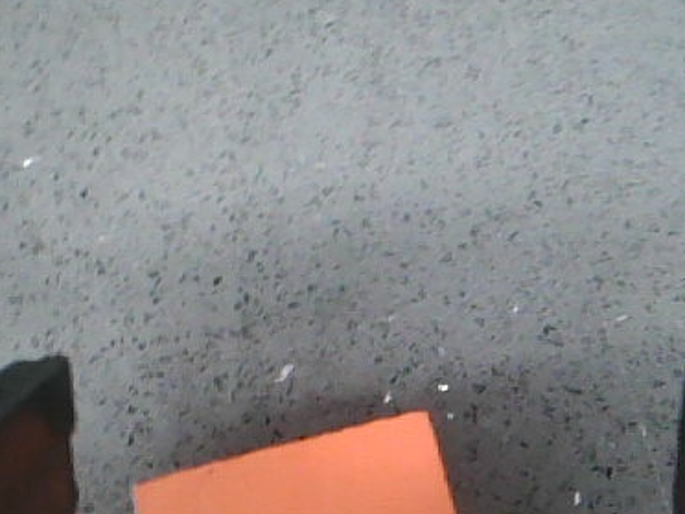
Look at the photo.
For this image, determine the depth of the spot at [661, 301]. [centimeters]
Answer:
26.5 cm from the camera.
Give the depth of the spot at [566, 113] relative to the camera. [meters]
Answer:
Its depth is about 0.286 m.
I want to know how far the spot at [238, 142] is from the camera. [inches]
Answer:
It's 10.6 in away.
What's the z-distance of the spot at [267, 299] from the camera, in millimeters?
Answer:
The depth is 253 mm.
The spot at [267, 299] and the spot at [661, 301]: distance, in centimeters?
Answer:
That's roughly 11.5 cm.
